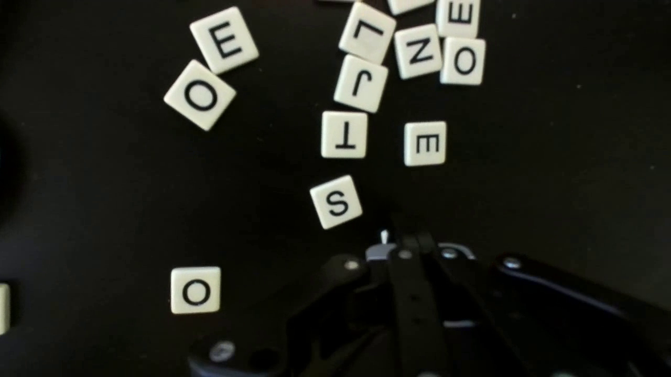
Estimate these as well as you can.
### Estimate the distance from the camera to the surface at (46, 309). Use millimeters.
145 millimeters.

### Could you estimate how far the surface at (484, 104) is from the camera? Use millimeters.
175 millimeters.

### Is the surface at (373, 43) in front of the surface at (519, 154), as seen from the camera? Return a boolean.
True

### How far does the surface at (519, 154) sit from the surface at (46, 309)? Use millimeters.
210 millimeters.

### Would you say the surface at (385, 346) or the surface at (165, 206) is farther from the camera?
The surface at (165, 206).

### How much distance separates the camera from the surface at (473, 15)? Use millimeters.
163 millimeters.

